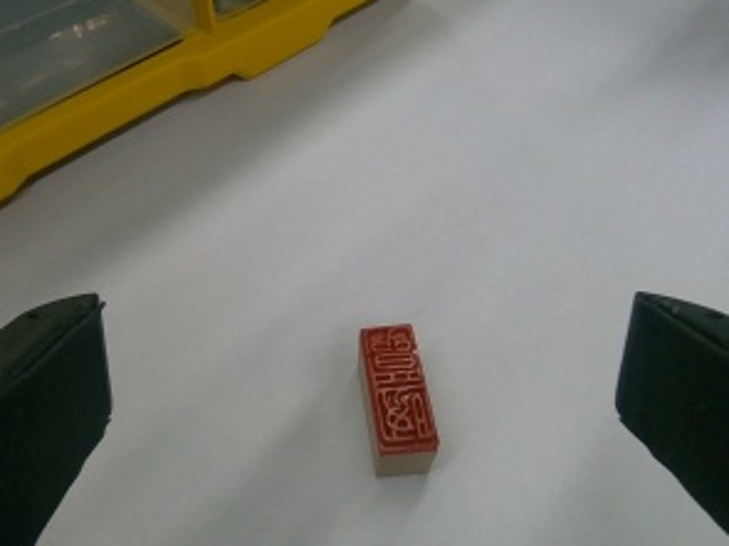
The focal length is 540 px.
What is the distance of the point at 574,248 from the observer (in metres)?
0.20

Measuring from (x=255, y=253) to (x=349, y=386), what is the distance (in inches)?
2.39

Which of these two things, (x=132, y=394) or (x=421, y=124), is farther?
(x=421, y=124)

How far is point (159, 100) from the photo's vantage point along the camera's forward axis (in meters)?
0.22

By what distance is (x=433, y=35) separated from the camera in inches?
11.15

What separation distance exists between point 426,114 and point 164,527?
0.19 m

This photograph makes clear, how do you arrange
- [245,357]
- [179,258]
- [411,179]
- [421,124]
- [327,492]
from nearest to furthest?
[327,492], [245,357], [179,258], [411,179], [421,124]

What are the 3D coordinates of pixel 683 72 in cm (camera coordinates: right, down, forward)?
(15.1, -9.5, 27.4)

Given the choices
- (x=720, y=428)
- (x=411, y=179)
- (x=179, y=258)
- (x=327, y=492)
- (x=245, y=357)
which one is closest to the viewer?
(x=720, y=428)

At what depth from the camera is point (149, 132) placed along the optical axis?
0.738 feet

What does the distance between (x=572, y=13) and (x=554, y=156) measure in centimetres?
11.9

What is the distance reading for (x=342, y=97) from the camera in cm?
24.8

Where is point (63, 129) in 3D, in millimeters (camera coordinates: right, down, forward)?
(-115, -55, 193)

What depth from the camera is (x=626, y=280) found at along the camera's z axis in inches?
7.74

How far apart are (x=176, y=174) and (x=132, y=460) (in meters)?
0.12

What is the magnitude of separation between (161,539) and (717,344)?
12.9cm

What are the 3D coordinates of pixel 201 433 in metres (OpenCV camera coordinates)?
(-0.047, 0.047, 0.150)

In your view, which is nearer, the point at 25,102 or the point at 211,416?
the point at 211,416

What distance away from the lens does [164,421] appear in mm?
151

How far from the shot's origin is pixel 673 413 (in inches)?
3.34

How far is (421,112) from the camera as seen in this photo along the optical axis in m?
0.24

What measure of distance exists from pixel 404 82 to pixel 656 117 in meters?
0.11
